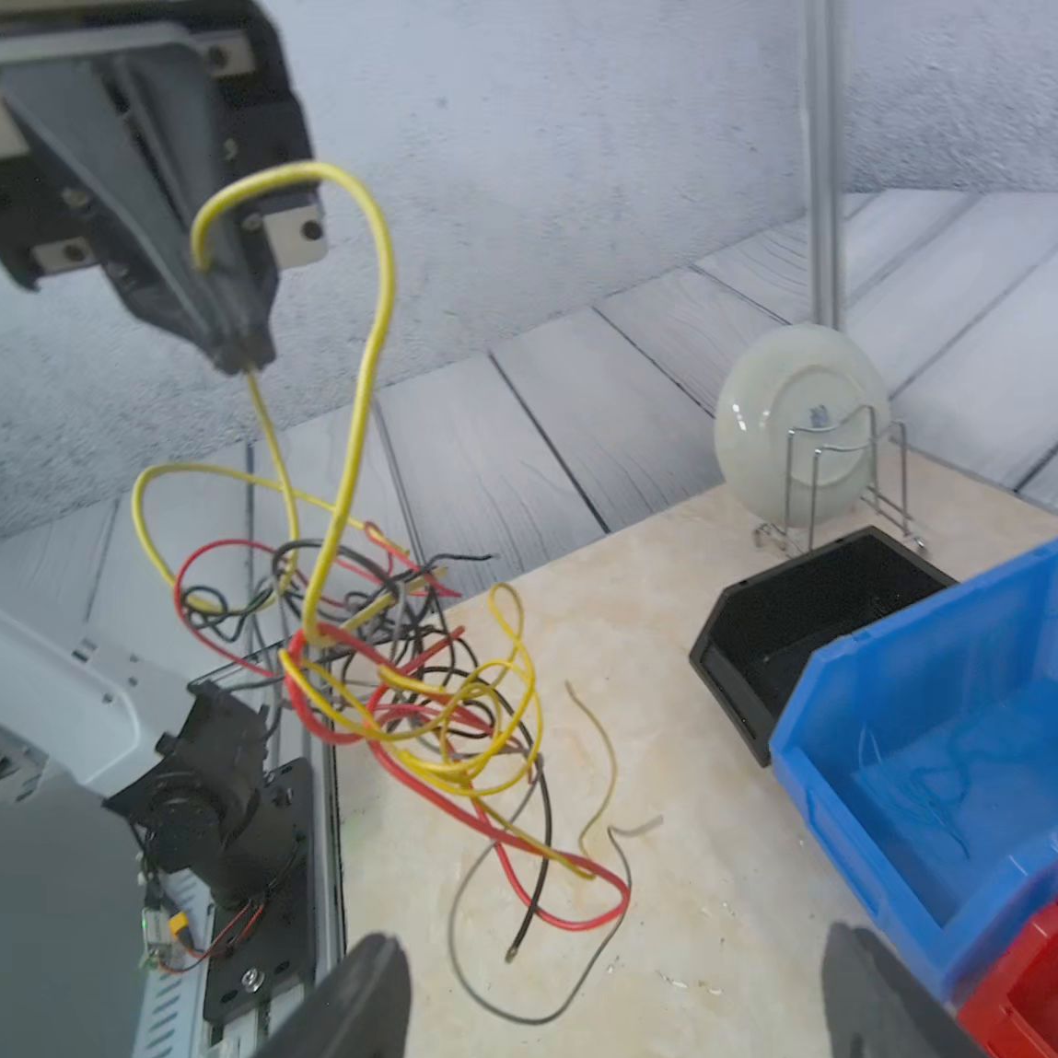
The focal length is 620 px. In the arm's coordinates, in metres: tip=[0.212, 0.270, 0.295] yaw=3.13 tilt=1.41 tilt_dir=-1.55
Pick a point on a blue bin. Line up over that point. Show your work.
Blue bin: pixel (995, 734)
Spot straight below the gripper: below the picture
Offset right in the picture ≈ 0.201 m
Offset up in the picture ≈ 0.240 m
Picture right, in the arm's axes = (cos(yaw), sin(yaw)) = (cos(3.13), sin(3.13)) = (-1.000, 0.012)
Picture up, in the arm's axes = (-sin(yaw), cos(yaw)) = (-0.012, -1.000)
Move = offset right × picture right + offset up × picture up = 0.201 × (-1.000, 0.012) + 0.240 × (-0.012, -1.000) = (-0.204, -0.238) m
Target = tip + move = (0.212, 0.270) + (-0.204, -0.238) = (0.008, 0.032) m
Length of the move = √((-0.204)² + (-0.238)²) = 0.313 m
Already lined up (within 0.02 m)? 0.313 ≥ 0.02, so no
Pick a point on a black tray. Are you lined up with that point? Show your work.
Black tray: pixel (793, 608)
Spot straight below the gripper: below the picture
Offset right in the picture ≈ 0.093 m
Offset up in the picture ≈ 0.357 m
Picture right, in the arm's axes = (cos(yaw), sin(yaw)) = (cos(3.13), sin(3.13)) = (-1.000, 0.012)
Picture up, in the arm's axes = (-sin(yaw), cos(yaw)) = (-0.012, -1.000)
Move = offset right × picture right + offset up × picture up = 0.093 × (-1.000, 0.012) + 0.357 × (-0.012, -1.000) = (-0.097, -0.356) m
Target = tip + move = (0.212, 0.270) + (-0.097, -0.356) = (0.115, -0.086) m
Length of the move = √((-0.097)² + (-0.356)²) = 0.369 m
Lined up (within 0.02 m)? 0.369 ≥ 0.02, so no
